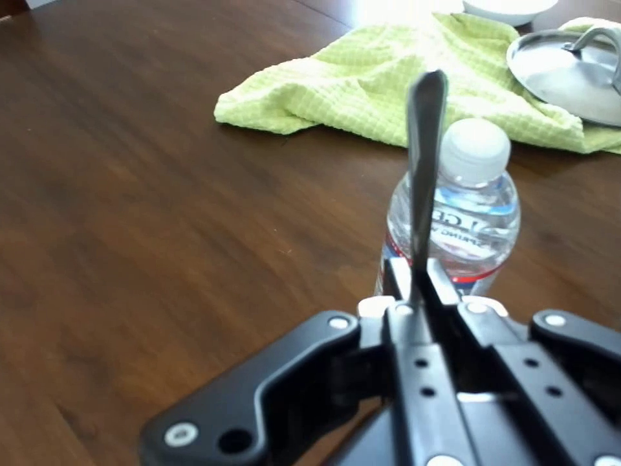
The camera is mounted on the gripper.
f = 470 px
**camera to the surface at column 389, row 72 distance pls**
520 millimeters

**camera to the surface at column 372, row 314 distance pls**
136 millimeters

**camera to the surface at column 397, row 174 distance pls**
468 millimeters

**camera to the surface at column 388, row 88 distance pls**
519 millimeters

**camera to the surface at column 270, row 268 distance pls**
406 millimeters

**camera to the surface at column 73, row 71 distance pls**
599 millimeters

